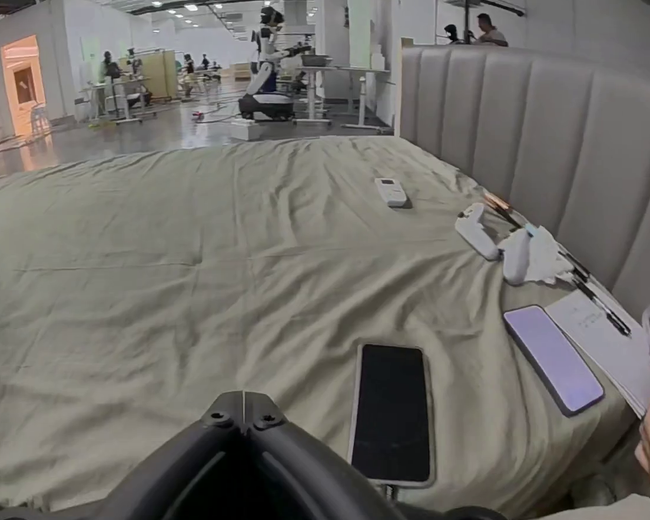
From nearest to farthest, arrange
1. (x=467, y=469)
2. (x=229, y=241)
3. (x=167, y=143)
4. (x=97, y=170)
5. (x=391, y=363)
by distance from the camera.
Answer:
(x=467, y=469) < (x=391, y=363) < (x=229, y=241) < (x=97, y=170) < (x=167, y=143)

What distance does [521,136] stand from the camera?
24.93 inches

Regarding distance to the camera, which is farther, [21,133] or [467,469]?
[21,133]

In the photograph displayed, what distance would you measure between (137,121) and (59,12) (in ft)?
11.23

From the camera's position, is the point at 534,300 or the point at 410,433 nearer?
the point at 410,433

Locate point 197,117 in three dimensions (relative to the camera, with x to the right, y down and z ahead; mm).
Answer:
(-1832, -2162, 4447)

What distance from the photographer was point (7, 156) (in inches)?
133.88

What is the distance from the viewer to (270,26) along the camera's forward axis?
3615 millimetres

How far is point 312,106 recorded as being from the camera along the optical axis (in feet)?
14.08

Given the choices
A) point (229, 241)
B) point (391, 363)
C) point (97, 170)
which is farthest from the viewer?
point (97, 170)

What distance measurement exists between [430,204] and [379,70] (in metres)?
3.40

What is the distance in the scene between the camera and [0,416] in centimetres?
19.8

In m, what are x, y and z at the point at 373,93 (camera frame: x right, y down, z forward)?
(0.745, -2.215, 4.193)

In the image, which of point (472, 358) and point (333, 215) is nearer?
point (472, 358)

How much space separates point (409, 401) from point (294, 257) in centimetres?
27.6

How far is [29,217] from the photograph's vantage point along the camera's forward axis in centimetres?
57.0

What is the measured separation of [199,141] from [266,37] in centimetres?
165.3

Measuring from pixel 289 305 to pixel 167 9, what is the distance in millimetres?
7789

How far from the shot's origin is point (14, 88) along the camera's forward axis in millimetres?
4214

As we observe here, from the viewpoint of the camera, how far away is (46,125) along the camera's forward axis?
462.6cm

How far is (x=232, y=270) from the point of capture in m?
0.46

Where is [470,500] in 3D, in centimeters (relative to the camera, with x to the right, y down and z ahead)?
(13.2, 19.3, 21.7)

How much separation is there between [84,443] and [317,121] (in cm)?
418.2
